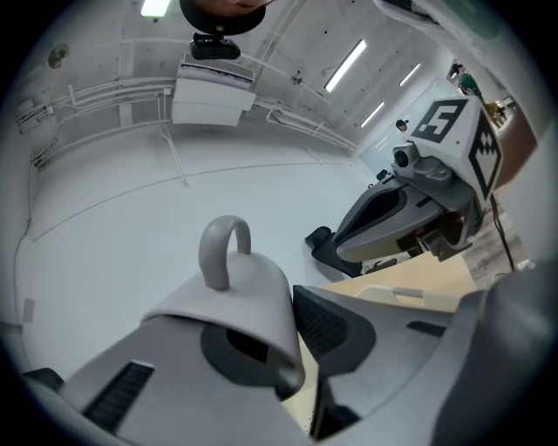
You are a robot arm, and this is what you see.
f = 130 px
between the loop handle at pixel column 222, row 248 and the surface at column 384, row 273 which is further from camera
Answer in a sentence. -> The surface at column 384, row 273 is deeper.
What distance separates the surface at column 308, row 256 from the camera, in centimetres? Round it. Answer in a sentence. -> That's 132 cm.
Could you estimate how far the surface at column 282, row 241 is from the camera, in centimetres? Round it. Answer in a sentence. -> I'd say 125 cm.
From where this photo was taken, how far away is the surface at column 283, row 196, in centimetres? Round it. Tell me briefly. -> About 157 cm.
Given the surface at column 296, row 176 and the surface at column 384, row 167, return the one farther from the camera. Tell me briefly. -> The surface at column 384, row 167, I'd say.
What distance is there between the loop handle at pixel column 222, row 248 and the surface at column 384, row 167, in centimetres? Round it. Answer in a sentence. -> That's roughly 619 cm.
